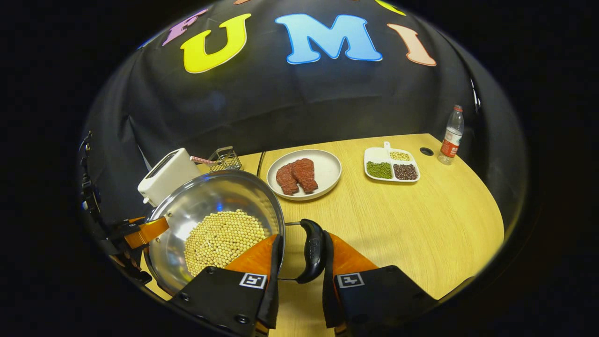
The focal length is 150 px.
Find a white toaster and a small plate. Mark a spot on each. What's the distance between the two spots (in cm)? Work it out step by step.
White toaster: pixel (175, 170), depth ~ 33.7 cm
Small plate: pixel (327, 164), depth ~ 45.1 cm
Gap in the image plane ~ 45.9 cm
Depth gap = 45.1 - 33.7 = 11.4 cm
Distance = sqrt(gap in the image plane**2 + depth gap**2) = sqrt(45.9**2 + 11.4**2) = 47.3 cm
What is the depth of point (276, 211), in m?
0.159
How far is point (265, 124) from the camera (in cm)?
56.0
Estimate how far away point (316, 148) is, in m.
0.569
